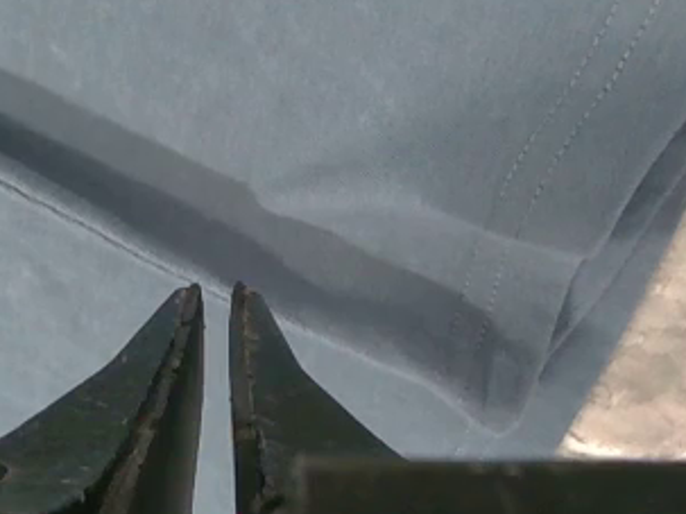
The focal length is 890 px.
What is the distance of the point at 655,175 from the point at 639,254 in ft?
0.065

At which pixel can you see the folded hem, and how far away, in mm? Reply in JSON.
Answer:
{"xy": [524, 272], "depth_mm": 206}

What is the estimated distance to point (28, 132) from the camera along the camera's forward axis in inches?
8.44

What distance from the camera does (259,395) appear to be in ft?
0.321

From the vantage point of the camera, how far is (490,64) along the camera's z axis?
0.184m

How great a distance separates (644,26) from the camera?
17.4cm

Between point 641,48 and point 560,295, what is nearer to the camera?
point 641,48

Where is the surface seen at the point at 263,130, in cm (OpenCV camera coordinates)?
(-1.8, -2.9, 20.1)

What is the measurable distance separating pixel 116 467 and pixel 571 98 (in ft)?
0.434

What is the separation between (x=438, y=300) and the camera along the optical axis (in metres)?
0.214

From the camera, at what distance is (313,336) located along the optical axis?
226 mm

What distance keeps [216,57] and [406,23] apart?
0.043 meters

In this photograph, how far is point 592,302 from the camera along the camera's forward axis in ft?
0.673

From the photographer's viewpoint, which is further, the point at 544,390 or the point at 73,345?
the point at 73,345

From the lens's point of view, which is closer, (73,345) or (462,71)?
(462,71)

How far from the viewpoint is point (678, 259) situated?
197mm

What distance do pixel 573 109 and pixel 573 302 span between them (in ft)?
0.149

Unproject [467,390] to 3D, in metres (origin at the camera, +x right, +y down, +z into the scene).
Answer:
(0.030, 0.032, 0.225)
